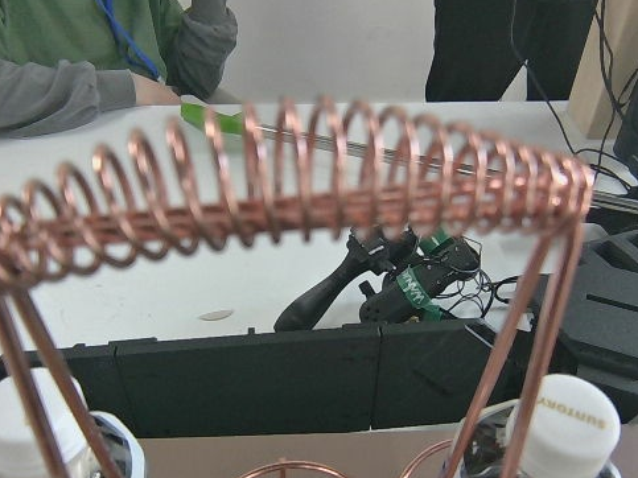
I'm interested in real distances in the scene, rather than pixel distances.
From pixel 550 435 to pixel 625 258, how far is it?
0.418m

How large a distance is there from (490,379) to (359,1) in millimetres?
2143

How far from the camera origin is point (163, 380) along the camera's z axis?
0.433 m

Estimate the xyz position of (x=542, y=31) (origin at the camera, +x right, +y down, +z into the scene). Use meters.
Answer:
(0.449, -0.418, 1.255)

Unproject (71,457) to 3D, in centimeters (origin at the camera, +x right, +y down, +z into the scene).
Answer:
(-7.8, 6.9, 19.2)

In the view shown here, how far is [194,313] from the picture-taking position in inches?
25.60

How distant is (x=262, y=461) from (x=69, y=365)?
0.476ft

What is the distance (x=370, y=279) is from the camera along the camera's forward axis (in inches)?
24.45

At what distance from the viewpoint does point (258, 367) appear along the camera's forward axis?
1.429ft

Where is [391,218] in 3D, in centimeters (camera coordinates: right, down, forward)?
(1.2, -0.3, 10.0)

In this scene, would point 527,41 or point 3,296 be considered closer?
point 3,296

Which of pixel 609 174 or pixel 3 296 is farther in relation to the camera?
pixel 609 174

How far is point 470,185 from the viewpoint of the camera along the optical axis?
10.0 cm

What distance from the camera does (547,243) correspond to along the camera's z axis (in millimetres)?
109

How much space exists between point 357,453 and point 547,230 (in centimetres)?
33.8

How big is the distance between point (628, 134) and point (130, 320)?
715mm

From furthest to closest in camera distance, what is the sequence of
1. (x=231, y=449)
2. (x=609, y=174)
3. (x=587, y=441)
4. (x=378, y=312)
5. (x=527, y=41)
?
(x=527, y=41)
(x=609, y=174)
(x=378, y=312)
(x=231, y=449)
(x=587, y=441)

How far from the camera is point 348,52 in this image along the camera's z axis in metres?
2.235

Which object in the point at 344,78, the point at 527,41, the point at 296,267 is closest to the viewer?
the point at 296,267

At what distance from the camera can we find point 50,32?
104.8cm

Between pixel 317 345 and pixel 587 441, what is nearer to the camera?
pixel 587 441

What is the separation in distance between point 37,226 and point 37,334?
23 mm

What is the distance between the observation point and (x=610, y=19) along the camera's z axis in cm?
86.2
